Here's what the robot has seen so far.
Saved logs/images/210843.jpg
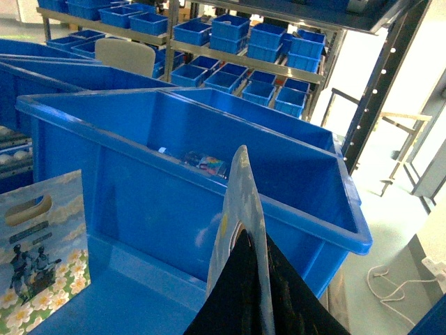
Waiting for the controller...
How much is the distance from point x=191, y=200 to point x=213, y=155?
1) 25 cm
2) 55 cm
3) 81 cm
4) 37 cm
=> 4
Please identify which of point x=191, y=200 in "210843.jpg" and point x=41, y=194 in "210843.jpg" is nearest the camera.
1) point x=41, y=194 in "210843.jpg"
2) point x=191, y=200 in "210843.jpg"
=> 1
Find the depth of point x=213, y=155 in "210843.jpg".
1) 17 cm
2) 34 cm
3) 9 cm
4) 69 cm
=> 4
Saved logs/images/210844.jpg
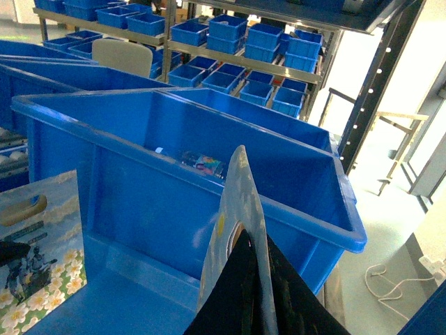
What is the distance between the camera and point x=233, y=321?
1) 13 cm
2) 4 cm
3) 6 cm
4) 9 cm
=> 3
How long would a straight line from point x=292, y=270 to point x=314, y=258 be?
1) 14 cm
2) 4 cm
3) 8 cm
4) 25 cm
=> 4
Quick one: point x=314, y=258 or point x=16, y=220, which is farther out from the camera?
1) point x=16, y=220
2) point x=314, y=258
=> 2
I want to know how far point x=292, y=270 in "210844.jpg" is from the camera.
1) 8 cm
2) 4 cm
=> 1
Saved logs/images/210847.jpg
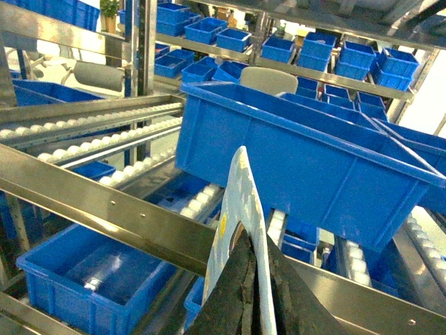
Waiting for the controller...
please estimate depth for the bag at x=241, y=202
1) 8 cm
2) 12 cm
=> 2
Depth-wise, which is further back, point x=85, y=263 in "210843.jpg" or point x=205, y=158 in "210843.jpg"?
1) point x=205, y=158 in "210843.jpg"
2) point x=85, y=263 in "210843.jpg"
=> 1
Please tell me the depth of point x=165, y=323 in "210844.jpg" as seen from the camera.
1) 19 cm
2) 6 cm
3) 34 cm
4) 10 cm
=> 3
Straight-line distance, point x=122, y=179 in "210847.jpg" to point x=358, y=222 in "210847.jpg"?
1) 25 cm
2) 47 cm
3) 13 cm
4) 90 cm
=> 2
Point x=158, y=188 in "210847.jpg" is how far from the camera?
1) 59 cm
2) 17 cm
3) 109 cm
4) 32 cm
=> 1
